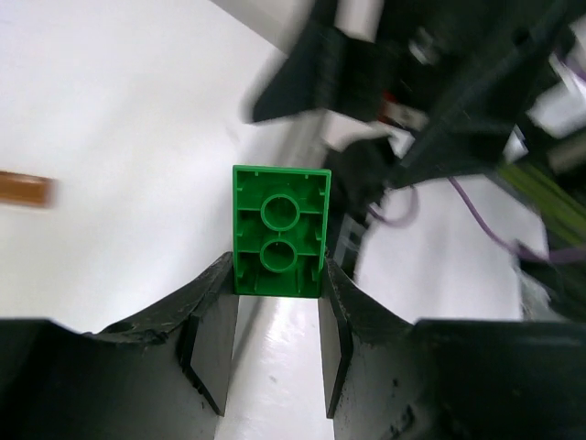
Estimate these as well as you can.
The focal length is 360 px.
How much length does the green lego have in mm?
Approximately 48 millimetres.
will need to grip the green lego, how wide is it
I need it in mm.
Approximately 33 millimetres.
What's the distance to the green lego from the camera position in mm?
Approximately 131 millimetres.
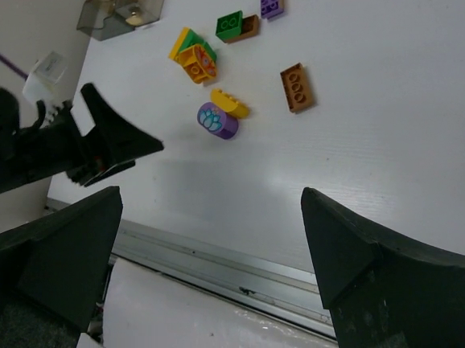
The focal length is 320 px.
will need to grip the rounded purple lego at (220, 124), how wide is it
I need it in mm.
Approximately 36 millimetres.
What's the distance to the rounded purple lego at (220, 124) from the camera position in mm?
Approximately 462 millimetres.
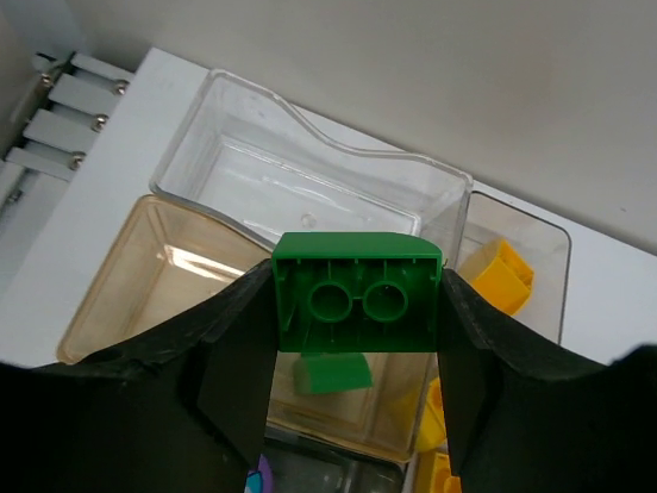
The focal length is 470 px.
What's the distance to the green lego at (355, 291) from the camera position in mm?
Approximately 129 millimetres.
